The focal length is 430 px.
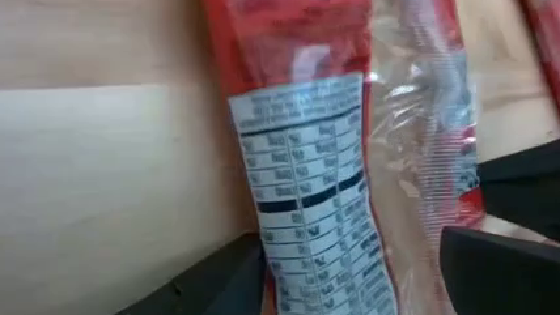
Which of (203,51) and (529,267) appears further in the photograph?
(203,51)

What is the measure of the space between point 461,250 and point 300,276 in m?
0.038

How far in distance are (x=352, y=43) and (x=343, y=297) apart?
65 mm

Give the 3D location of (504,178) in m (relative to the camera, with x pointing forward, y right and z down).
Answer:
(0.167, 0.092, 0.009)

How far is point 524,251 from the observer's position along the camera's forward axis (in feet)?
0.235

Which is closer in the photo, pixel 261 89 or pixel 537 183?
pixel 261 89

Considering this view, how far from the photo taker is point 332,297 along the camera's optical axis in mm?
104

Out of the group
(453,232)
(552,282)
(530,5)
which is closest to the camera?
(552,282)

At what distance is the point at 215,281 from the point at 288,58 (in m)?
0.052

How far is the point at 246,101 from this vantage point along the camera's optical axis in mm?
97

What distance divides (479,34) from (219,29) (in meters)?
0.174

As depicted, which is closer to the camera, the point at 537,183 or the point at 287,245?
the point at 287,245

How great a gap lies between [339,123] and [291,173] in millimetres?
18

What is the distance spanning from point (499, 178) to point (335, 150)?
101 millimetres

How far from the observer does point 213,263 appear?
87 mm

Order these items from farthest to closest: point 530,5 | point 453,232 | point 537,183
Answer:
point 530,5
point 537,183
point 453,232

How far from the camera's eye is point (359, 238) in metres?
0.110

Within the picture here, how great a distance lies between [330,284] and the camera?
0.339ft

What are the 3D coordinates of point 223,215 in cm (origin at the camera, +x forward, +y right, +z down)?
(11.1, -1.5, 1.5)

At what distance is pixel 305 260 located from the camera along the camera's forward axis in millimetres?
101

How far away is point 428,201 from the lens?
5.45 inches

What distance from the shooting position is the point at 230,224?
112 millimetres

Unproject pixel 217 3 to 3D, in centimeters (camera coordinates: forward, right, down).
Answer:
(9.5, -1.3, -3.4)
